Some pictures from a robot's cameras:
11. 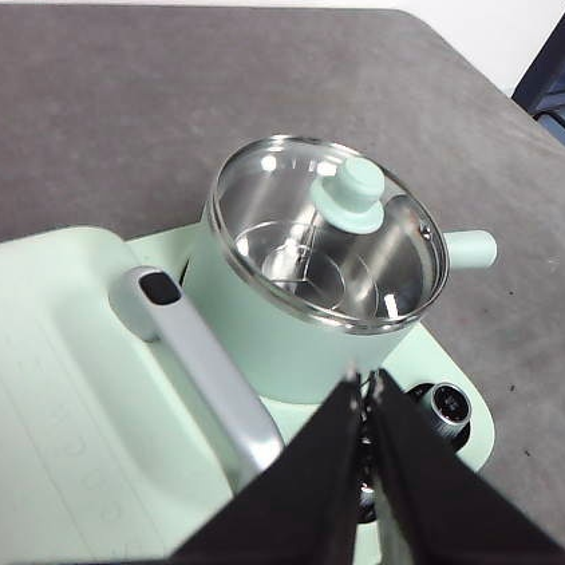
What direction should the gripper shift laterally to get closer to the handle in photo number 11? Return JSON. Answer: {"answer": "right"}
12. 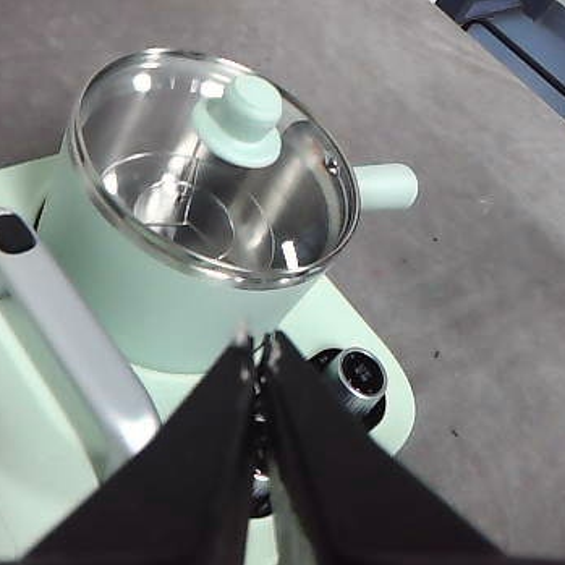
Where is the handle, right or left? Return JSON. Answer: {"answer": "right"}
